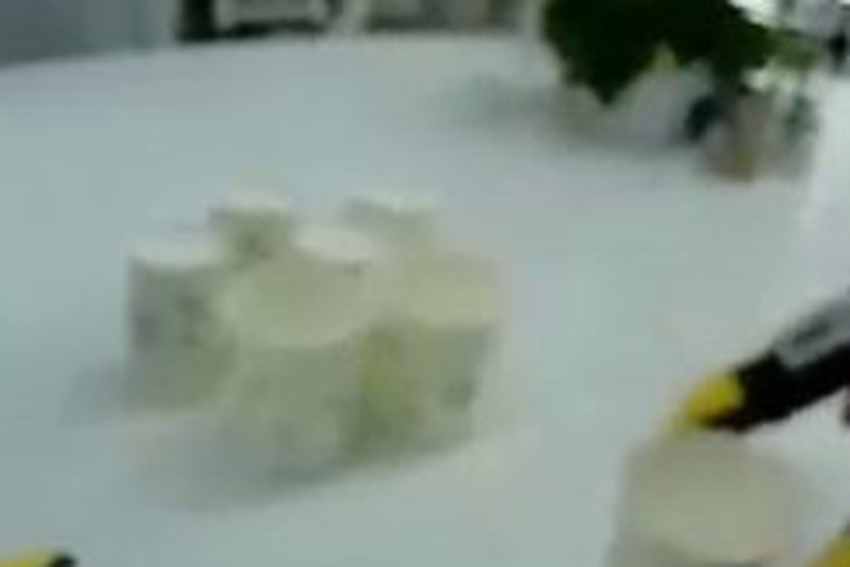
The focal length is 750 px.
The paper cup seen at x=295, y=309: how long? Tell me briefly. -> About 10.7 cm.
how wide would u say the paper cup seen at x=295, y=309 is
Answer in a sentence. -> It measures about 5.8 cm.
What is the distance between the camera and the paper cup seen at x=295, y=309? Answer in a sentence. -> That's 33.1 cm.
